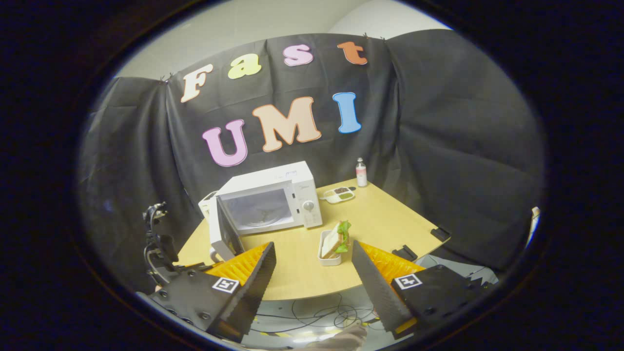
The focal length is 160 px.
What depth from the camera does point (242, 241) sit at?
604 mm

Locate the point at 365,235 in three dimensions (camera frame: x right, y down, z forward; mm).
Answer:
(197, 240, 526)

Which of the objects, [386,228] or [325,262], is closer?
[325,262]

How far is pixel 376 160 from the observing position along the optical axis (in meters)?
1.022

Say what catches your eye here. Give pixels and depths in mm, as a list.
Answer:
- compartment dish [340,195]: 856 mm
- bottle [360,172]: 871 mm

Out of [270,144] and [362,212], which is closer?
[362,212]

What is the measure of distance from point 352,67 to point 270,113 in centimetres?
64.1

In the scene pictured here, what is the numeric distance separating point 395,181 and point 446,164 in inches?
18.44

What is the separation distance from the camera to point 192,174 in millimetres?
854

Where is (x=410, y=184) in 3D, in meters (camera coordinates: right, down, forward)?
(0.749, 0.044, 1.036)

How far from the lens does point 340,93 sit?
2.635 ft

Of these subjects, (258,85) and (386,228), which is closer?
(386,228)

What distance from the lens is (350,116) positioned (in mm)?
873

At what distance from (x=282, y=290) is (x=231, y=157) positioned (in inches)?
33.42

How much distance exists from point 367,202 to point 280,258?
0.512 metres

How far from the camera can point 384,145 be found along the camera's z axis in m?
1.003

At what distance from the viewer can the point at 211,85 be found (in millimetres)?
661

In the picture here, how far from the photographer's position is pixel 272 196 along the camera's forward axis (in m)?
0.820
